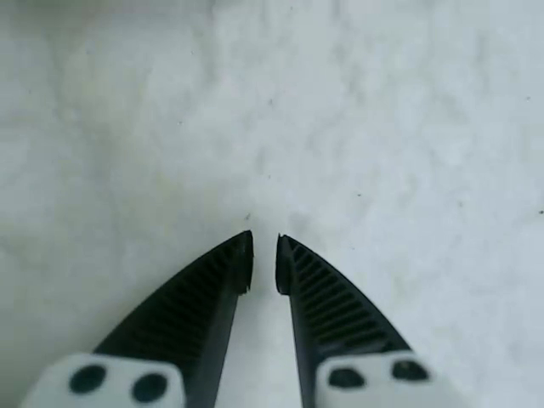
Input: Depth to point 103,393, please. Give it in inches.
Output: 2.8 inches
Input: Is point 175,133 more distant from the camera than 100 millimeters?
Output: yes
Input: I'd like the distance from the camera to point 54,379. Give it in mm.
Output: 74 millimeters
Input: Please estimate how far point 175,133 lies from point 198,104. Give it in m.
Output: 0.014 meters
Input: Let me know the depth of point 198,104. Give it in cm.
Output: 14.7 centimeters
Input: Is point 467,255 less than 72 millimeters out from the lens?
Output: no
